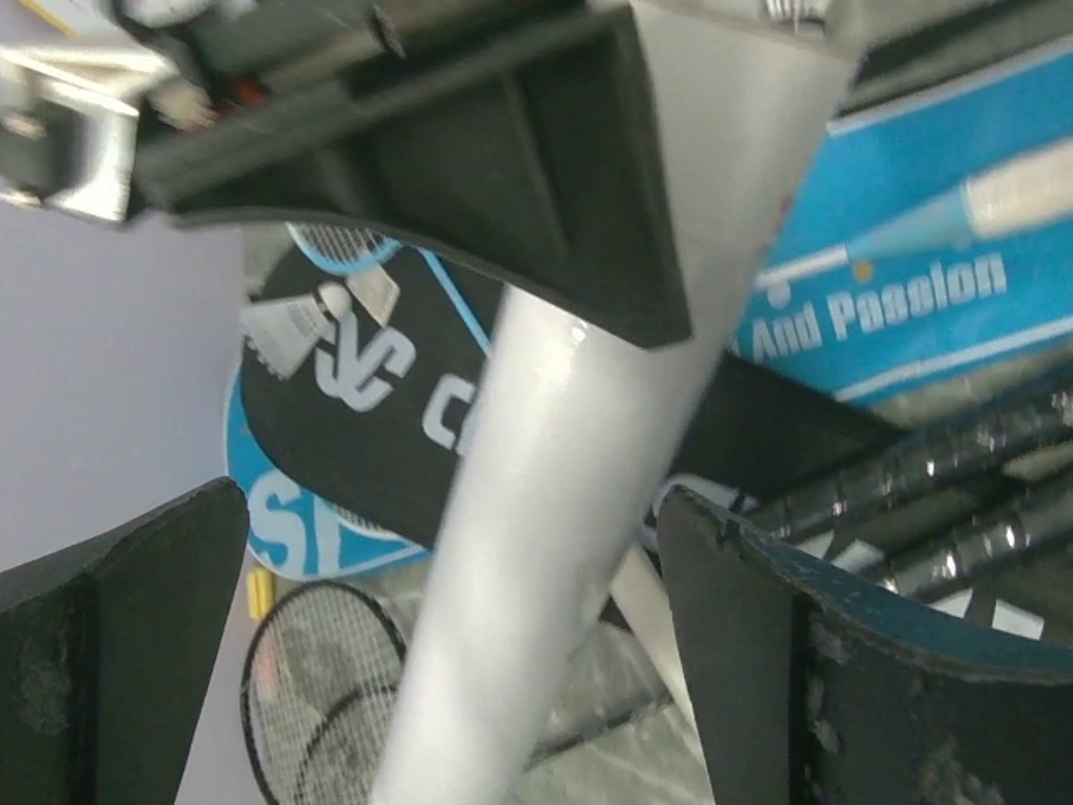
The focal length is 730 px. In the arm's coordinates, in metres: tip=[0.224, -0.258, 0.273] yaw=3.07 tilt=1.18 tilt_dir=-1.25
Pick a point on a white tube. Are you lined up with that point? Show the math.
White tube: at (585, 406)
Going straight down, the gripper lands at: (825, 503)
Error right in the image ≈ -0.007 m
Error up in the image ≈ 0.025 m
Image right, in the arm's axes = (cos(yaw), sin(yaw)) = (cos(3.07), sin(3.07)) = (-0.997, 0.072)
Image up, in the arm's axes = (-sin(yaw), cos(yaw)) = (-0.072, -0.997)
Move = error right · image right + error up · image up = -0.007 · (-0.997, 0.072) + 0.025 · (-0.072, -0.997) = (0.005, -0.025) m
Goal = tip + move = (0.224, -0.258) + (0.005, -0.025) = (0.229, -0.283) m
Distance to move = √(0.005² + (-0.025)²) = 0.025 m
Lined up (within 0.02 m)? 0.025 ≥ 0.02, so no
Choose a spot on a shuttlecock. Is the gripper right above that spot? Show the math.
Shuttlecock: at (284, 326)
Going straight down, the gripper lands at: (825, 503)
Error right in the image ≈ -0.367 m
Error up in the image ≈ 0.131 m
Image right, in the arm's axes = (cos(yaw), sin(yaw)) = (cos(3.07), sin(3.07)) = (-0.997, 0.072)
Image up, in the arm's axes = (-sin(yaw), cos(yaw)) = (-0.072, -0.997)
Move = error right · image right + error up · image up = -0.367 · (-0.997, 0.072) + 0.131 · (-0.072, -0.997) = (0.356, -0.157) m
Goal = tip + move = (0.224, -0.258) + (0.356, -0.157) = (0.580, -0.415) m
Distance to move = √(0.356² + (-0.157)²) = 0.389 m
Lined up (within 0.02 m)? 0.389 ≥ 0.02, so no
